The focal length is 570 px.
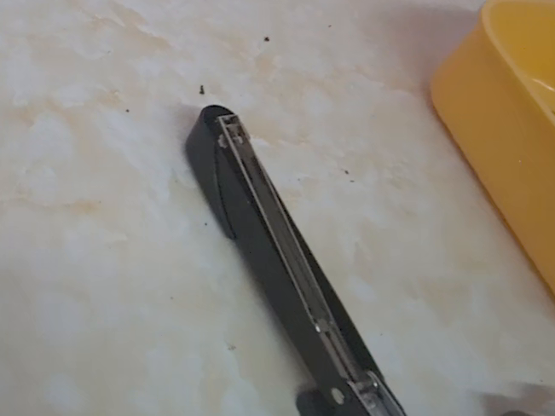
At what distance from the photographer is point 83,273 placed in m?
0.260

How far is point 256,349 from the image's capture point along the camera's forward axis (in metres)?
0.294

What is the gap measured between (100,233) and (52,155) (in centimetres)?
4.6

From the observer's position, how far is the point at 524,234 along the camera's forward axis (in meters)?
0.425

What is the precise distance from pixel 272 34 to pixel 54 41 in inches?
6.56

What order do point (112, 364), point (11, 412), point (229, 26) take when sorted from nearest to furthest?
point (11, 412) < point (112, 364) < point (229, 26)

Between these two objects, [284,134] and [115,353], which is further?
[284,134]

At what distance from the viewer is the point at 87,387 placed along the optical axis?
0.785 feet

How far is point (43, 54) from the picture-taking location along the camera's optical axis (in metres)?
0.307

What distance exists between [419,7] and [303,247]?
12.36 inches

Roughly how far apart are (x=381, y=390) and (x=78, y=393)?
130 mm

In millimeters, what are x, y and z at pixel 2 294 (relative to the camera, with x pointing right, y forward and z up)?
(-117, 234, -38)

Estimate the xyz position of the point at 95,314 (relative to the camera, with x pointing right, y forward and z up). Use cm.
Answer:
(-8.1, 25.5, -4.6)

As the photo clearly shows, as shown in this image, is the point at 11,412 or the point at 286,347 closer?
the point at 11,412

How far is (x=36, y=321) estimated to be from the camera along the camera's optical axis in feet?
0.781

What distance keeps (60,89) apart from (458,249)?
25.3 centimetres

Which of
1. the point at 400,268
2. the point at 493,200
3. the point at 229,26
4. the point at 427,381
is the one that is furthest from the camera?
the point at 493,200

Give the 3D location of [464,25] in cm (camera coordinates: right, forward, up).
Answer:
(14.8, 56.2, 14.9)

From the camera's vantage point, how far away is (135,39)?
352 mm

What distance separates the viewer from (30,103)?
0.286 m

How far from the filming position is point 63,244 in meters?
0.261

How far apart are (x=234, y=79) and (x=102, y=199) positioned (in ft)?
0.442

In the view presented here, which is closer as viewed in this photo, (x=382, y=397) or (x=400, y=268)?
(x=382, y=397)
